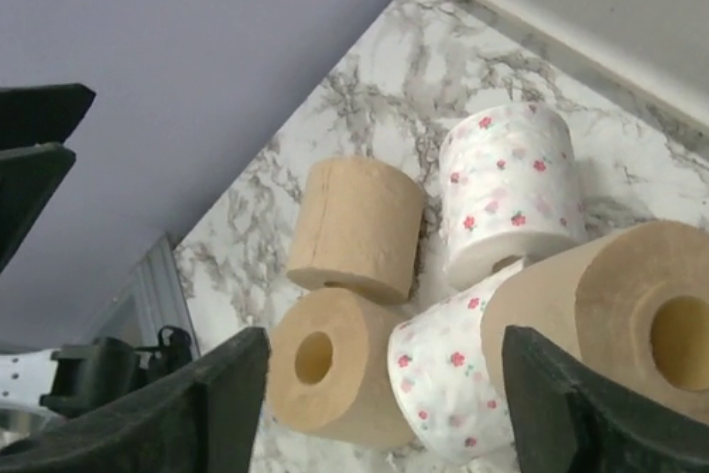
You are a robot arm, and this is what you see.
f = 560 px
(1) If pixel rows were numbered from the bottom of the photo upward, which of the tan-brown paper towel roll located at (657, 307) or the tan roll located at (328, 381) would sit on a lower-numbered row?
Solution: The tan roll
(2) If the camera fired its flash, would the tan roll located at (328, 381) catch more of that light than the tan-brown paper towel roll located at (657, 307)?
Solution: No
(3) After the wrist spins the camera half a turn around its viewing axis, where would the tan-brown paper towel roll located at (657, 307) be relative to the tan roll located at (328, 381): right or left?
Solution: Left
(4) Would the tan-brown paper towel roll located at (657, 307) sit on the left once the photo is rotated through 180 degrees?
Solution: Yes
